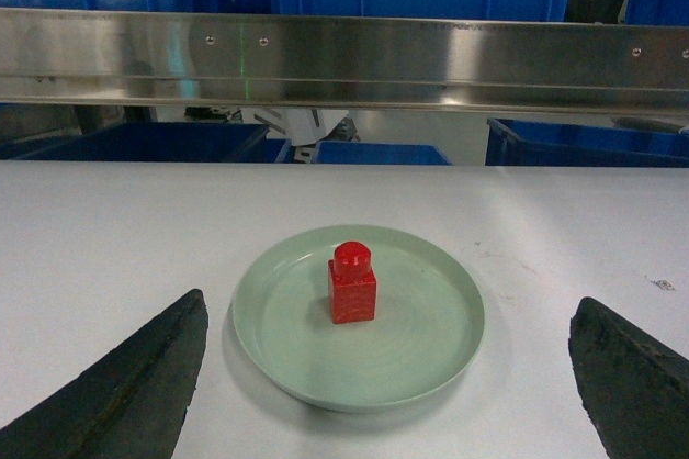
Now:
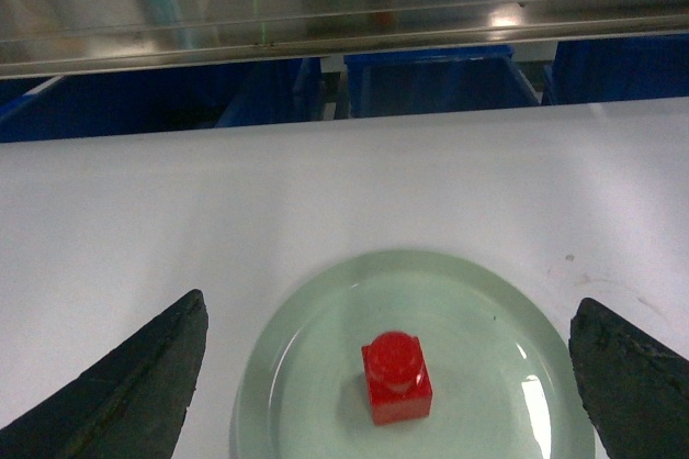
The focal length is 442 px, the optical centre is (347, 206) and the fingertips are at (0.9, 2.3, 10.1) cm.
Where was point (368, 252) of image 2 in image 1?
[334, 225]
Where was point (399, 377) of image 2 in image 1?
[356, 267]
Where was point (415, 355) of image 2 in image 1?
[367, 257]
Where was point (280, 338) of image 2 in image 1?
[264, 274]
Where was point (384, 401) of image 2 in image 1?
[343, 290]
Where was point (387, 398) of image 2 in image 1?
[346, 286]
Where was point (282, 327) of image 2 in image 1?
[266, 267]
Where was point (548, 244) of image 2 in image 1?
[462, 236]
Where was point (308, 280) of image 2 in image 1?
[288, 238]
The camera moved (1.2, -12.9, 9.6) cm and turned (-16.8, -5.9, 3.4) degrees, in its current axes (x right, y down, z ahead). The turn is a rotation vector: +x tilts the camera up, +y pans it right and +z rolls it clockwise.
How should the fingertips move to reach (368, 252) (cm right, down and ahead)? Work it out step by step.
Match in image 1: (334, 225)
Lens distortion: small
Corrected for the turn = (334, 225) rotated by (16.8, 5.9, -3.4) degrees = (377, 92)
Parallax in y = 92 - 252 = -160 px
Pixels from centre = 92 - 206 = -114 px
Depth = (focal length × move down - pixels from centre × move ahead) / parallax = (442 × (-12.9) - (-114) × 9.6) / (-160) = (-5701.8 - (-1094.4)) / (-160) = -4607.4 / (-160) = 28.8 cm
Right of the camera = (x - centre x) × depth / focal length = (368 - 347) × 28.8 / 442 = 1.4 cm
Down from the camera = (y - centre y) × depth / focal length = (252 - 206) × 28.8 / 442 = 3.0 cm
Offset = (right, down, depth) - fingertips = (1.4, 3.0, 28.8) - (0.9, 2.3, 10.1) = (0.5, 0.7, 18.7) cm
Between the fingers? no
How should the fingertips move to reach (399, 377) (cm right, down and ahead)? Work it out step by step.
Match in image 1: (356, 267)
Lens distortion: small
Corrected for the turn = (356, 267) rotated by (16.8, 5.9, -3.4) degrees = (402, 134)
Parallax in y = 134 - 377 = -243 px
Pixels from centre = 134 - 206 = -72 px
Depth = (focal length × move down - pixels from centre × move ahead) / parallax = (442 × (-12.9) - (-72) × 9.6) / (-243) = (-5701.8 - (-691.2)) / (-243) = -5010.6 / (-243) = 20.6 cm
Right of the camera = (x - centre x) × depth / focal length = (399 - 347) × 20.6 / 442 = 2.4 cm
Down from the camera = (y - centre y) × depth / focal length = (377 - 206) × 20.6 / 442 = 8.0 cm
Offset = (right, down, depth) - fingertips = (2.4, 8.0, 20.6) - (0.9, 2.3, 10.1) = (1.5, 5.7, 10.5) cm
Between the fingers? no
